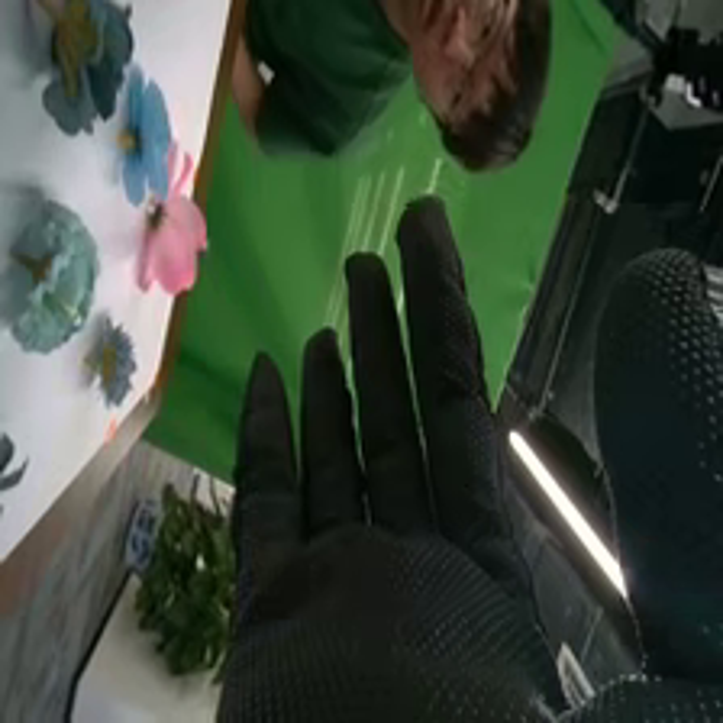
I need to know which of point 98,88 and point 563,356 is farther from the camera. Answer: point 563,356
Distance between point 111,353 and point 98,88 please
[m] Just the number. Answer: 0.13
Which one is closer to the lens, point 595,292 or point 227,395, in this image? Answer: point 227,395
